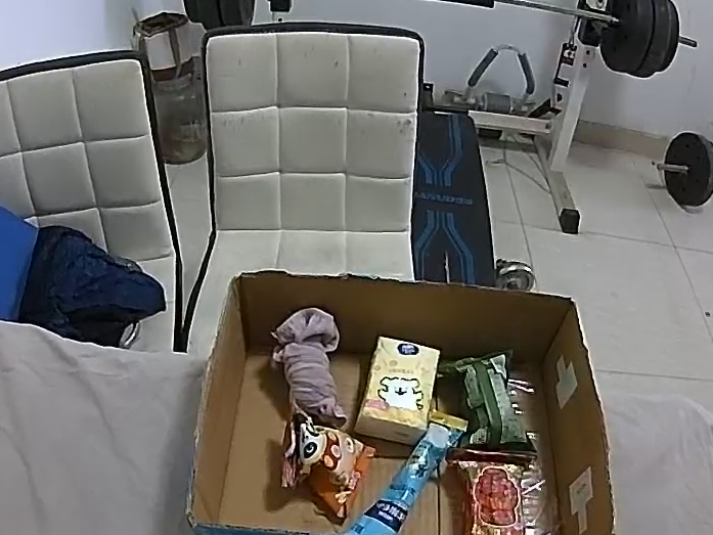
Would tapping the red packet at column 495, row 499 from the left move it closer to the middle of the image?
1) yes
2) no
2)
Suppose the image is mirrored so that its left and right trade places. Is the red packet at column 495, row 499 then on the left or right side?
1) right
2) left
2)
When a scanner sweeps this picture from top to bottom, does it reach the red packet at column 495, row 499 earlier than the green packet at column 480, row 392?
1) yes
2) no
2)
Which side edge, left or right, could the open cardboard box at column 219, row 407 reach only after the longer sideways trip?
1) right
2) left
1)
